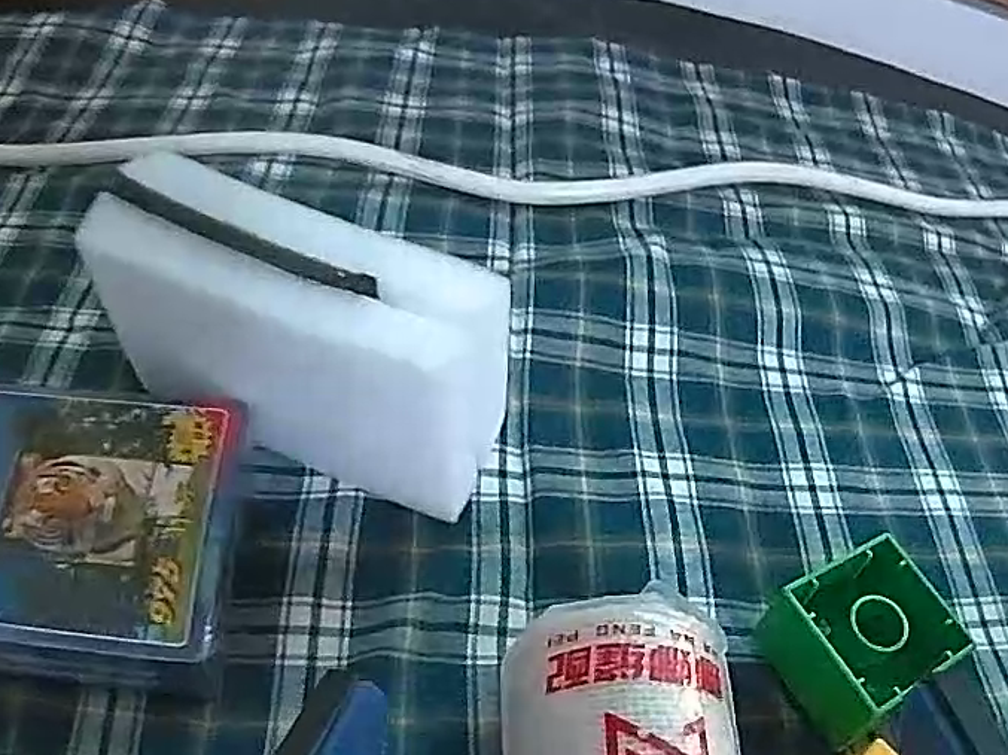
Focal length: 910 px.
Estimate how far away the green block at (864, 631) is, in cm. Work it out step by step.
Real size ≈ 3.8 cm
Edges: (784, 697), (929, 579)
Apparent size = √((929 − 784)² + (697 − 579)²) = 187 px
Distance = focal length × real size / apparent size = 910 × 3.8 / 187 = 18.5 cm
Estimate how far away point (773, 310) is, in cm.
25.2
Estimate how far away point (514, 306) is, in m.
0.23
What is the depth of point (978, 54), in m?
0.40
